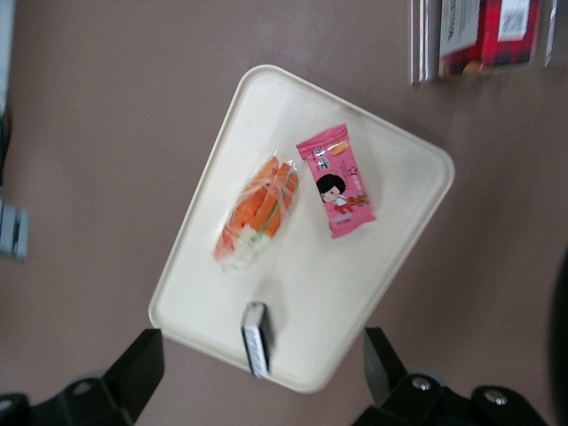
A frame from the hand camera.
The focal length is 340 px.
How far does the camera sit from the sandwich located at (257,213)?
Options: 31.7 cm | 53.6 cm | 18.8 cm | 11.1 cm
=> 31.7 cm
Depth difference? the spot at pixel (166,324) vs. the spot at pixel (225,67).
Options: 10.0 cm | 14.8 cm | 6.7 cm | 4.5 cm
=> 10.0 cm
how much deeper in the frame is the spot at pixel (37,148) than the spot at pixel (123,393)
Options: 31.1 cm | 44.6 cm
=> 31.1 cm
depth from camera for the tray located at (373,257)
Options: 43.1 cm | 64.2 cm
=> 43.1 cm
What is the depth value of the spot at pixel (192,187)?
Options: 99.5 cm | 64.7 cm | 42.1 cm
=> 42.1 cm
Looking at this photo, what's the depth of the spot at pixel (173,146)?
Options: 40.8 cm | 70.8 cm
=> 40.8 cm
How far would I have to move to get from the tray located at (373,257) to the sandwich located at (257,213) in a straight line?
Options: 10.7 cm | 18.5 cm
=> 18.5 cm
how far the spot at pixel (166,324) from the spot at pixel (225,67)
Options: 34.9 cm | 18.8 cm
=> 34.9 cm
